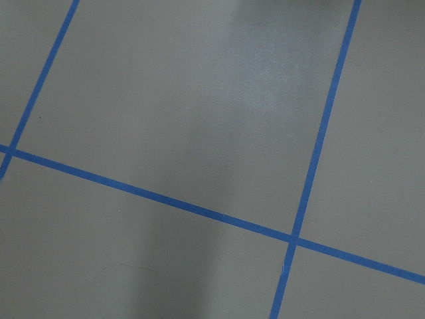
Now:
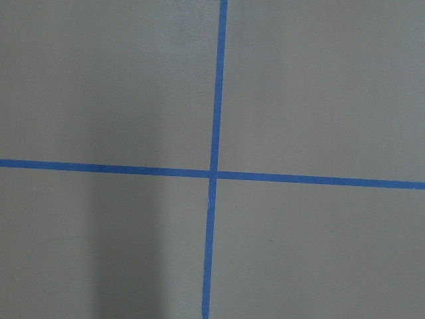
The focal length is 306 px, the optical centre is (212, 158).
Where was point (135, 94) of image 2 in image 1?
[234, 143]
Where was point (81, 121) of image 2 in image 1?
[178, 157]
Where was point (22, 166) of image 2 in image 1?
[114, 186]
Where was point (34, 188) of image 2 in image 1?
[119, 210]
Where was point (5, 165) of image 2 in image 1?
[98, 182]
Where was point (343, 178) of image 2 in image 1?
out of view
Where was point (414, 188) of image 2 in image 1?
out of view
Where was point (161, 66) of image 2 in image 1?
[265, 123]
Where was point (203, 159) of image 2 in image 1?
[286, 221]
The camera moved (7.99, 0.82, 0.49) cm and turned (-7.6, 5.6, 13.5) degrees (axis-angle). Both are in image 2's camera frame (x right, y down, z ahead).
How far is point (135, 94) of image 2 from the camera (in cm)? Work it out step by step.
Same point in image 1: (234, 143)
Lens distortion: small
With the camera's turn undone = (234, 143) rotated by (7.6, -5.6, -13.5) degrees = (195, 101)
Parallax in x = 195 − 135 = 60 px
Pixels from centre = 195 − 212 = -17 px
Depth = (focal length × move right − pixels from centre × move ahead) ÷ parallax = (306 × 7.99 − (-17) × 0.49) ÷ 60 = (2444.94 − (-8.33)) ÷ 60 = 2453.27 ÷ 60 = 40.9 cm
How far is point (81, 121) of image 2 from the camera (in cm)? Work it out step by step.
Same point in image 1: (178, 157)
Lens distortion: small
With the camera's turn undone = (178, 157) rotated by (7.6, -5.6, -13.5) degrees = (143, 128)
Parallax in x = 143 − 81 = 62 px
Pixels from centre = 143 − 212 = -69 px
Depth = (focal length × move right − pixels from centre × move ahead) ÷ parallax = (306 × 7.99 − (-69) × 0.49) ÷ 62 = (2444.94 − (-33.81)) ÷ 62 = 2478.75 ÷ 62 = 40.0 cm
